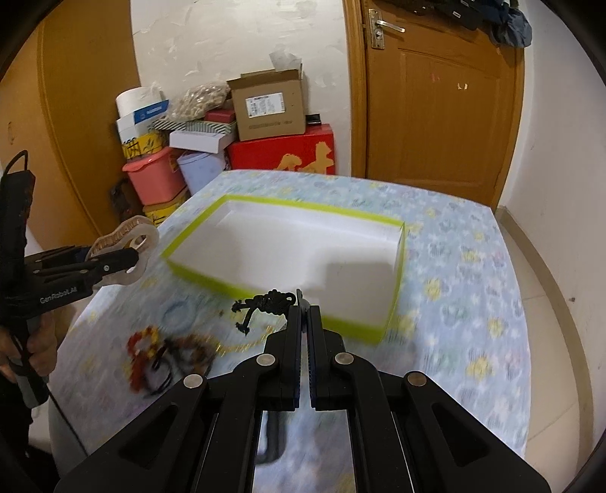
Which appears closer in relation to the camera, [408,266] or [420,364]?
[420,364]

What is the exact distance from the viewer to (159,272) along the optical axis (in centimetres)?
29.4

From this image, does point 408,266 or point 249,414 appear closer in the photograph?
point 249,414

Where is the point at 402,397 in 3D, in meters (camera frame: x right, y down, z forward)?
(0.032, 0.046, 0.059)

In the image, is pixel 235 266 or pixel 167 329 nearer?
pixel 167 329

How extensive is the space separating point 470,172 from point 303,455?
4.235 feet

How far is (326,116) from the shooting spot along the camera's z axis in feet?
2.794

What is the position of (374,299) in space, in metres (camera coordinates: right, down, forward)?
(0.076, 0.047, 0.233)

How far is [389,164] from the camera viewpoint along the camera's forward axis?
0.941 metres

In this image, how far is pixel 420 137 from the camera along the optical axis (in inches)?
32.64

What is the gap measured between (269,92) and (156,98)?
0.540m

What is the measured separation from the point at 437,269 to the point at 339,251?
4.96 inches

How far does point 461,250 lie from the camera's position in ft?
0.878

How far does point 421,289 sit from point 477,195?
1183mm

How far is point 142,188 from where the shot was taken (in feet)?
2.515

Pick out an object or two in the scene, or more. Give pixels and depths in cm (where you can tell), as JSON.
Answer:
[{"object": "red box", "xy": [282, 151], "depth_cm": 80.2}, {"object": "floral-clothed worktop", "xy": [473, 265], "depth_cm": 24.6}, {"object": "wooden door", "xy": [435, 113], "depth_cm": 73.9}, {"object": "open lime-green box", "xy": [212, 280], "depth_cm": 23.8}, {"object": "black knotted cord ornament", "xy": [264, 303]}, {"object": "red bead bracelet", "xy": [141, 341]}]

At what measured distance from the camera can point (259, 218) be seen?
0.355 m

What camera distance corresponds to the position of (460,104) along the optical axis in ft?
2.232
